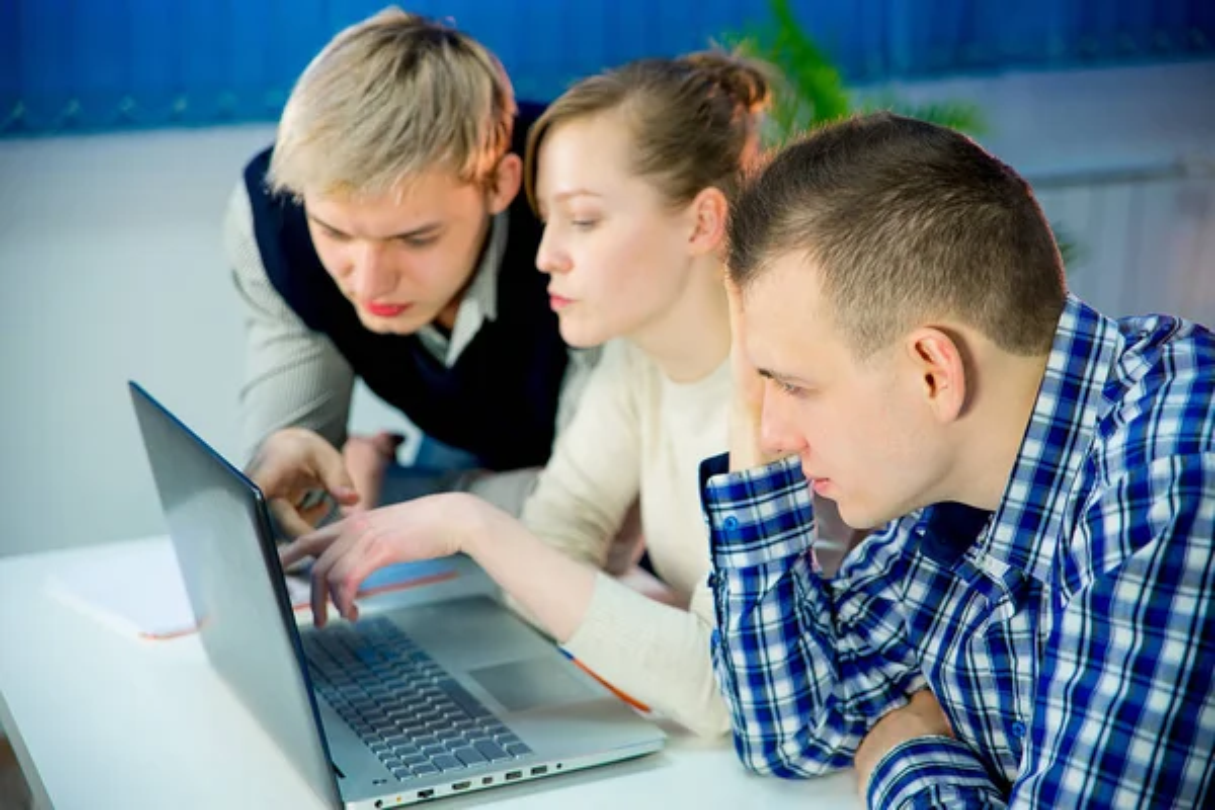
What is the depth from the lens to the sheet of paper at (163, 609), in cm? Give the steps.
Edges: (98, 620), (454, 561)
True size across the line of sight ≈ 31.5 cm
Apparent size = √((454 − 98)² + (620 − 561)²) = 361 px
Focal length ≈ 2770 px
Depth = focal length × true size ÷ apparent size = 2770 × 31.5 ÷ 361 = 241.7 cm
